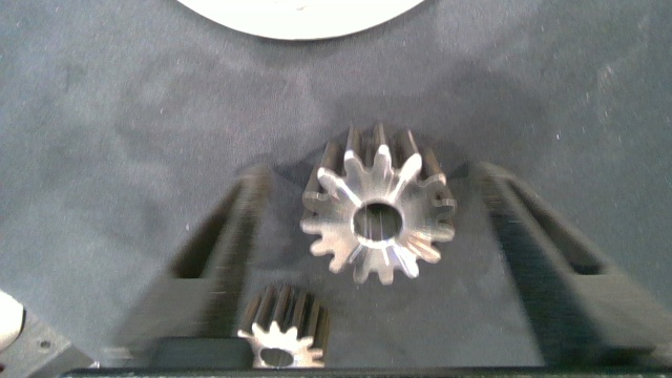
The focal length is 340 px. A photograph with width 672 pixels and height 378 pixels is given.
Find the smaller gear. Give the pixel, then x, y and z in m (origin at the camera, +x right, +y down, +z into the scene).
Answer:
(281, 334), at (-0.024, 0.060, 0.142)

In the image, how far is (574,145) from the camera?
0.124 meters

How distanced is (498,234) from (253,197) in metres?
0.076

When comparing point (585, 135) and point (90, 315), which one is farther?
point (90, 315)

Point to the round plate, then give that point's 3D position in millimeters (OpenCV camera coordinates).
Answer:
(305,16), at (-11, -55, 108)

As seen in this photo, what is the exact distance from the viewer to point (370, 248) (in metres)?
0.110

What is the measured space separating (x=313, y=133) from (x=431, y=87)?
45mm

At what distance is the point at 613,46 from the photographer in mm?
109

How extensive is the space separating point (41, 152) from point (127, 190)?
0.037 meters

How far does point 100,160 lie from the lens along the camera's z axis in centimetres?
14.0

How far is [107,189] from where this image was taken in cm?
14.6

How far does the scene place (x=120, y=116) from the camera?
0.131 metres

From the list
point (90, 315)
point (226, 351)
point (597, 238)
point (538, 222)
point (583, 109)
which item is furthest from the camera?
point (90, 315)

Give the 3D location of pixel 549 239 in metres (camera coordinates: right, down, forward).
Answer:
(0.054, 0.013, 0.088)

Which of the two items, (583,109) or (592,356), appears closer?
(592,356)

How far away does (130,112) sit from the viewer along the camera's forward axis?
13.0 cm

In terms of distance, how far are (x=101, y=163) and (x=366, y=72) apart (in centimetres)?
11.5

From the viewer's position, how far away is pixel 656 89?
114mm

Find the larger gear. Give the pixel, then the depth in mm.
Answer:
(378, 218), 111 mm

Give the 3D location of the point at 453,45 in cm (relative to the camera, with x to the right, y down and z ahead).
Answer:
(3.7, -4.8, 11.3)
